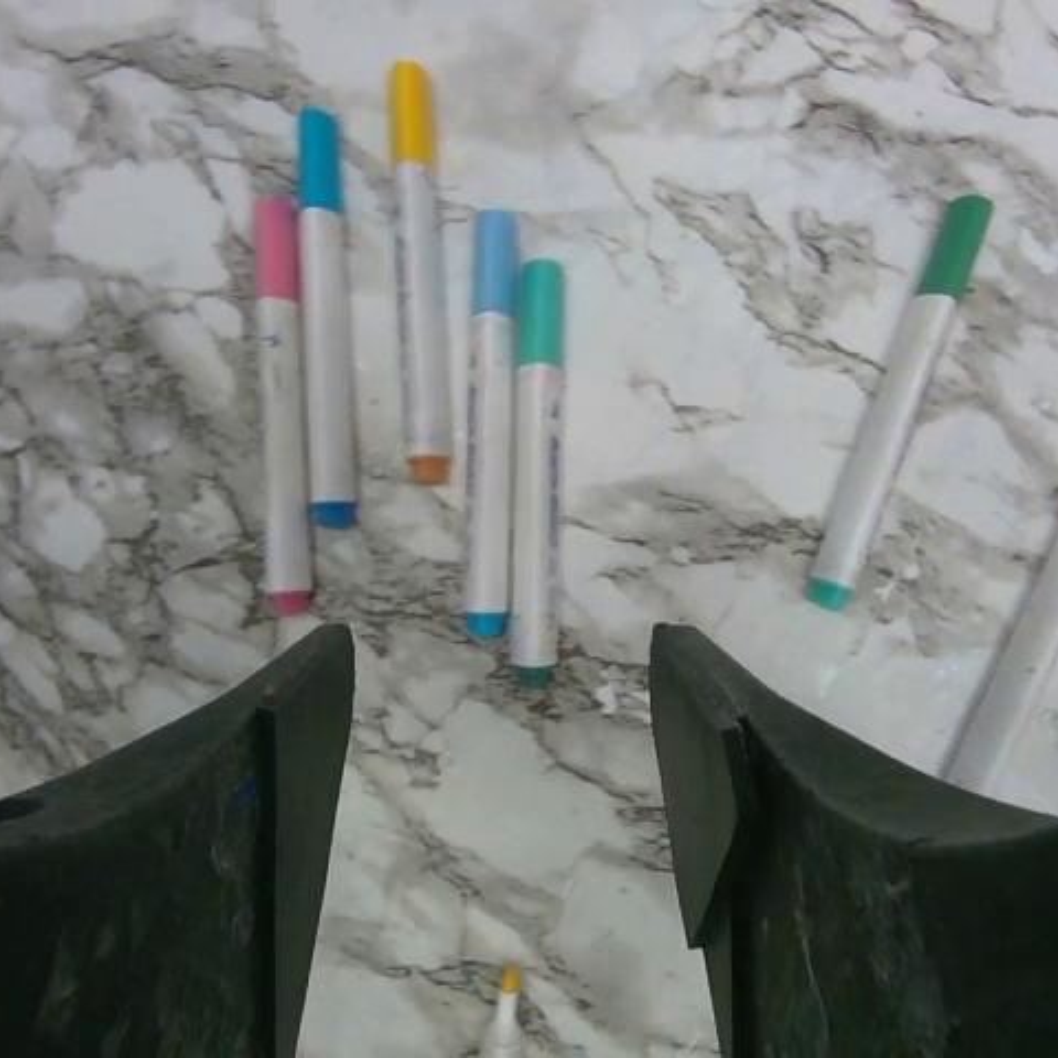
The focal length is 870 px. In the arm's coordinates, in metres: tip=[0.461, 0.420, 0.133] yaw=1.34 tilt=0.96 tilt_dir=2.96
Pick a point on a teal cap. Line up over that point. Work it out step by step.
Teal cap: pixel (541, 281)
Where the gripper would land: (538, 623)
Error right in the picture ≈ 0.002 m
Error up in the picture ≈ 0.098 m
Picture right, in the arm's axes = (cos(yaw), sin(yaw)) = (cos(1.34), sin(1.34)) = (0.229, 0.973)
Picture up, in the arm's axes = (-sin(yaw), cos(yaw)) = (-0.973, 0.229)
Move = error right · picture right + error up · picture up = 0.002 · (0.229, 0.973) + 0.098 · (-0.973, 0.229) = (-0.095, 0.024) m
Target = tip + move = (0.461, 0.420) + (-0.095, 0.024) = (0.366, 0.444) m
Distance to move = √((-0.095)² + 0.024²) = 0.098 m
Already lined up (within 0.02 m)? 0.098 ≥ 0.02, so no
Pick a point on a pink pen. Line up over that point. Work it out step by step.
Pink pen: pixel (276, 225)
Where the gripper would land: (538, 623)
Error right in the picture ≈ -0.077 m
Error up in the picture ≈ 0.117 m
Picture right, in the arm's axes = (cos(yaw), sin(yaw)) = (cos(1.34), sin(1.34)) = (0.229, 0.973)
Picture up, in the arm's axes = (-sin(yaw), cos(yaw)) = (-0.973, 0.229)
Move = error right · picture right + error up · picture up = -0.077 · (0.229, 0.973) + 0.117 · (-0.973, 0.229) = (-0.131, -0.048) m
Target = tip + move = (0.461, 0.420) + (-0.131, -0.048) = (0.330, 0.372) m
Distance to move = √((-0.131)² + (-0.048)²) = 0.140 m
Already lined up (within 0.02 m)? 0.140 ≥ 0.02, so no
